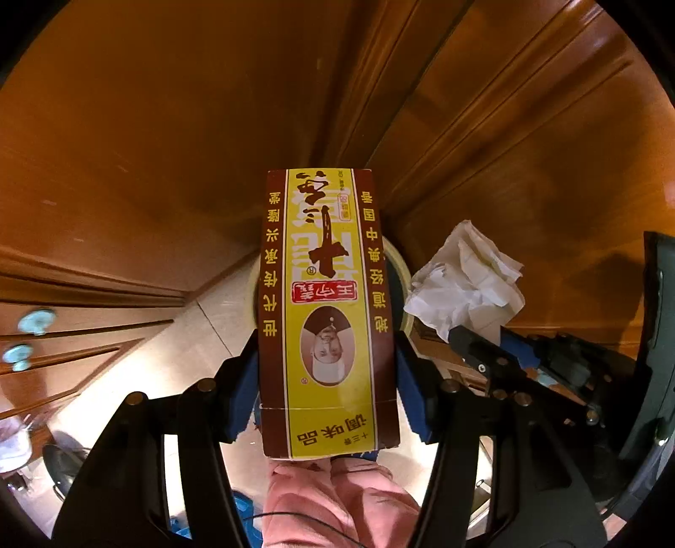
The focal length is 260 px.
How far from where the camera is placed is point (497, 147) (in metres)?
0.169

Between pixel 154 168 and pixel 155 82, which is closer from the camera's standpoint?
pixel 155 82

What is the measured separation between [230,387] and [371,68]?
0.672 feet

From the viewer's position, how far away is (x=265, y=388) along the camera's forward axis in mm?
97

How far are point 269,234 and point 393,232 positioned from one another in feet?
1.080

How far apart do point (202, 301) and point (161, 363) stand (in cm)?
20.2

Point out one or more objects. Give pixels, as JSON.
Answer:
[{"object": "paper", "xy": [464, 278]}]

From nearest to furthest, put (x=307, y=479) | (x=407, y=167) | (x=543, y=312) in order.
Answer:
(x=543, y=312) < (x=407, y=167) < (x=307, y=479)

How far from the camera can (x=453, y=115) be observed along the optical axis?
18.3cm

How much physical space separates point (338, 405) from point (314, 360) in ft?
0.071

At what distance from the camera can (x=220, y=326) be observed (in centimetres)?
55.0

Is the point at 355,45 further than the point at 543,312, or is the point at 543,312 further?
the point at 543,312

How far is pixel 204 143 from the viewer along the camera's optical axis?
0.422ft

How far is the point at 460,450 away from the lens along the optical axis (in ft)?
0.154

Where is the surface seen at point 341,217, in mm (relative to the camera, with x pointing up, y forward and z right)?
(25, 128, 5)

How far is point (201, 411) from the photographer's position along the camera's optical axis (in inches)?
2.44

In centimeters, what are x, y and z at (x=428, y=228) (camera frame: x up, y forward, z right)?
(5.3, 33.0, 13.1)

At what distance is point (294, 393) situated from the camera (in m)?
0.098
